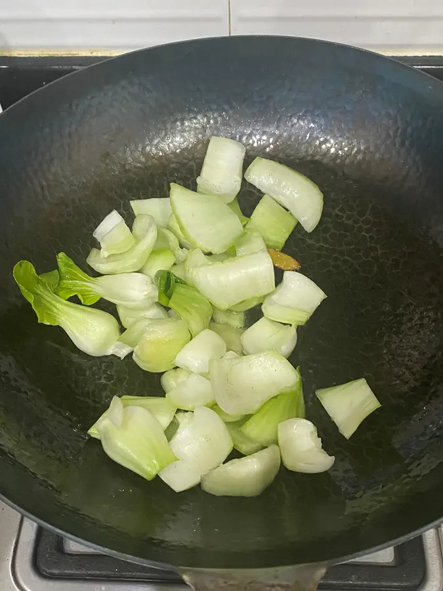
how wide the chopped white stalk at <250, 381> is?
3.5 cm
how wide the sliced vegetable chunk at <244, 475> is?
2.4 cm
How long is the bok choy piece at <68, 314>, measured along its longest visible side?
8.9 cm
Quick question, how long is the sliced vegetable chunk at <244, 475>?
5.0 cm
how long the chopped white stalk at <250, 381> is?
5.4 cm
